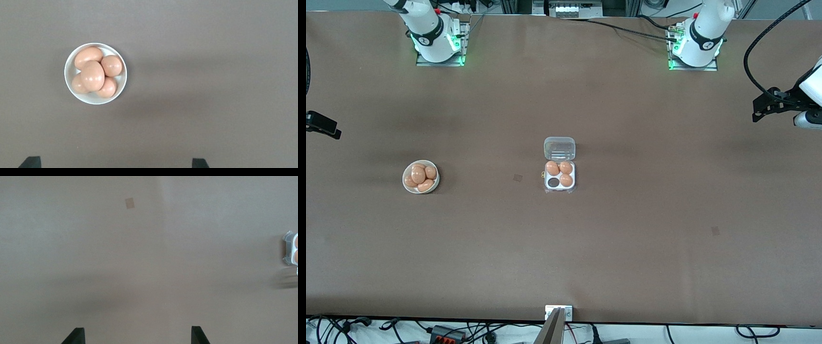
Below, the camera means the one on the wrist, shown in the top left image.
Input: The top egg at <93, 75> is on the left or the right of the end effector?
Output: Left
Input: In the wrist camera image, does the gripper need to move up or down to point straight at the top egg at <93, 75>?
Output: Up
Input: If we only count the gripper's forward direction, how far is the top egg at <93, 75> from the fingertips? A rough figure will do.
Output: Approximately 306 millimeters
